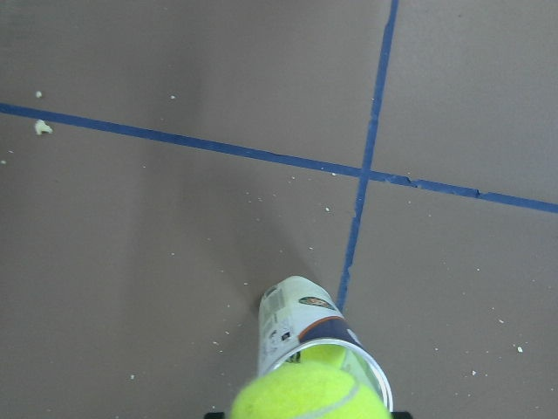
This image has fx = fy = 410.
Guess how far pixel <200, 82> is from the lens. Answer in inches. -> The distance between the lens and pixel <200, 82> is 16.4 inches.
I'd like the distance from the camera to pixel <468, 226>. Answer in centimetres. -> Pixel <468, 226> sits 43.5 centimetres from the camera.
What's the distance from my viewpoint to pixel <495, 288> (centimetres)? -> Relative to the camera, pixel <495, 288> sits at a depth of 43.8 centimetres.
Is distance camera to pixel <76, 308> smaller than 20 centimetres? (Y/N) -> N
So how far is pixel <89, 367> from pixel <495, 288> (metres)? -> Taking depth into account, pixel <89, 367> and pixel <495, 288> are 0.439 metres apart.
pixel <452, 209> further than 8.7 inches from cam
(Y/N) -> Y
